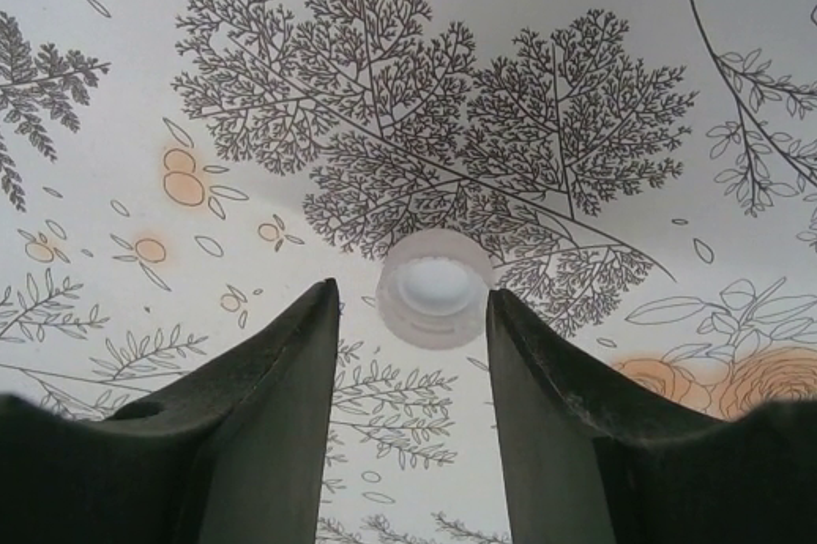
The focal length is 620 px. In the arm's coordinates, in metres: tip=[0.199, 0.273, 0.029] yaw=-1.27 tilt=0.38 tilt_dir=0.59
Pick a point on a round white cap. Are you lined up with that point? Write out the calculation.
Round white cap: pixel (436, 289)
Spot straight below the gripper: (418, 269)
Gap right in the picture ≈ 0.005 m
Gap up in the picture ≈ -0.006 m
Picture right, in the arm's axes = (cos(yaw), sin(yaw)) = (cos(-1.27), sin(-1.27)) = (0.296, -0.955)
Picture up, in the arm's axes = (-sin(yaw), cos(yaw)) = (0.955, 0.296)
Move = gap right · picture right + gap up · picture up = 0.005 · (0.296, -0.955) + (-0.006) · (0.955, 0.296) = (-0.004, -0.007) m
New position = tip + move = (0.199, 0.273) + (-0.004, -0.007) = (0.195, 0.266) m
Distance to move = √((-0.004)² + (-0.007)²) = 0.008 m
Lined up (within 0.02 m)? 0.008 < 0.02, so yes
